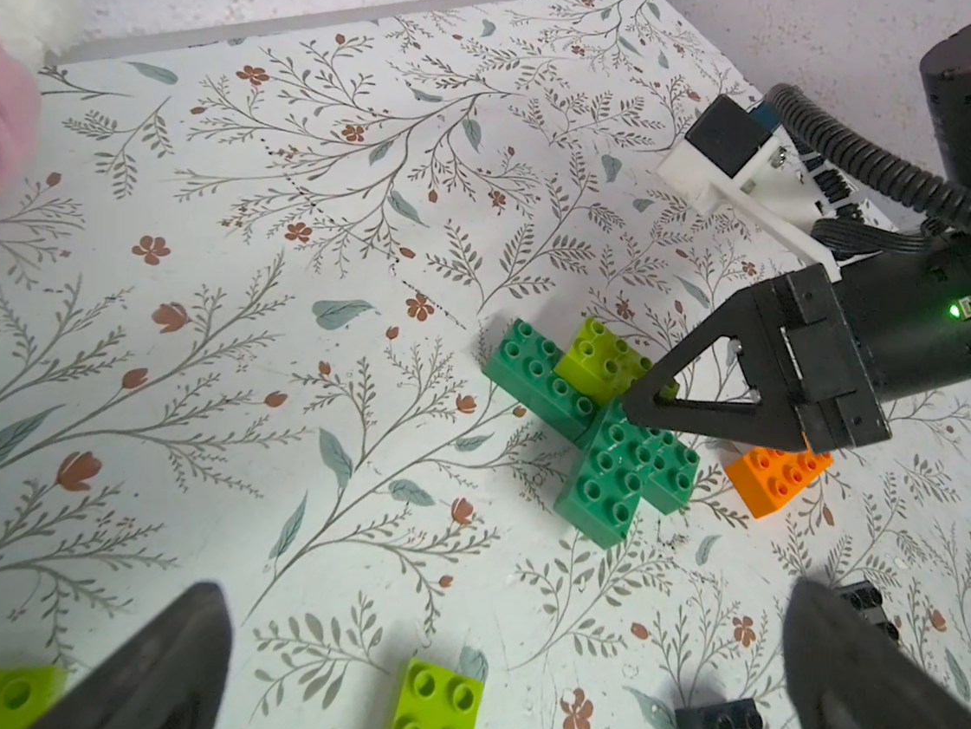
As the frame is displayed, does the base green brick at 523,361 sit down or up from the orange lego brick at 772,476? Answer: up
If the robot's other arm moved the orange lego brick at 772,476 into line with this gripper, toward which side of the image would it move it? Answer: left
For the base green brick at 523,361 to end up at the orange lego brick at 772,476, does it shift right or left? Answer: right
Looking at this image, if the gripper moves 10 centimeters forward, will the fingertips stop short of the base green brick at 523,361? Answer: yes
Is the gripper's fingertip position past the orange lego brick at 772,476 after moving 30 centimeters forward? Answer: yes
